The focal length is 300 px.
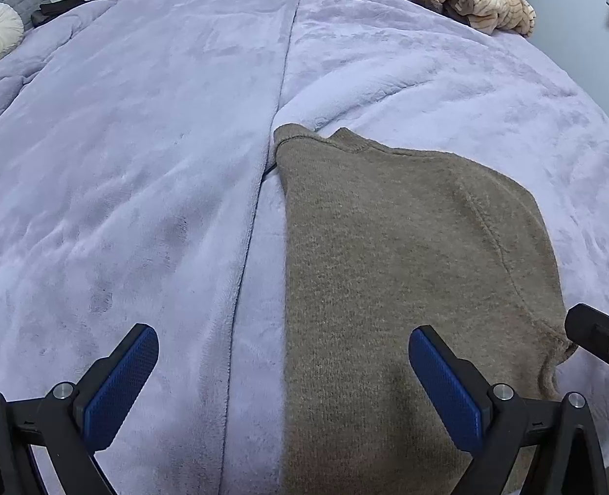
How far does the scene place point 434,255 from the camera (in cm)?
18.0

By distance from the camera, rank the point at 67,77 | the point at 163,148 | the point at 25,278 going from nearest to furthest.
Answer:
the point at 25,278, the point at 163,148, the point at 67,77

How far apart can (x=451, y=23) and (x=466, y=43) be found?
0.108 m

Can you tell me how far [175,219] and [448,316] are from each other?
209 mm

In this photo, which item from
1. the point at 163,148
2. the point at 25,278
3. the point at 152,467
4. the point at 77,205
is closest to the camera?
the point at 152,467

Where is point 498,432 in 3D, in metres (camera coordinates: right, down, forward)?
(0.049, 0.045, 0.052)

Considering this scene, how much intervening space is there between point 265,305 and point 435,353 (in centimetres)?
13.3

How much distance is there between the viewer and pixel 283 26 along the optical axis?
41.1cm

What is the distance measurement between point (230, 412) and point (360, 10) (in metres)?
0.648

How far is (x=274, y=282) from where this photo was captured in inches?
8.33

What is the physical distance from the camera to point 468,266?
0.588 ft

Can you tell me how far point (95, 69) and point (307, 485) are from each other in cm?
57.5

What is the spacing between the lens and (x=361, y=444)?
0.400 feet

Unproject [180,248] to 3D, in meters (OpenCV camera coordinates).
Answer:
(-0.095, 0.001, 0.218)

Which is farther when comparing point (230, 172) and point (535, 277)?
point (230, 172)

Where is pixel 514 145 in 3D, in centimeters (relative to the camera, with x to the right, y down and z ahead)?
(27.2, -12.7, 30.3)

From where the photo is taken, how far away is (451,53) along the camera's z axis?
375 millimetres

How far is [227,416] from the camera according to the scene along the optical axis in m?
0.161

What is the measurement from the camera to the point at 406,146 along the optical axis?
11.52 inches

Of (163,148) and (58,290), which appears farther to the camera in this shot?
(163,148)

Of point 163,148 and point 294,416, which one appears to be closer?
point 294,416

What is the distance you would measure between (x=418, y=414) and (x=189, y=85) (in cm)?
40.2

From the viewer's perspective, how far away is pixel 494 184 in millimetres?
212
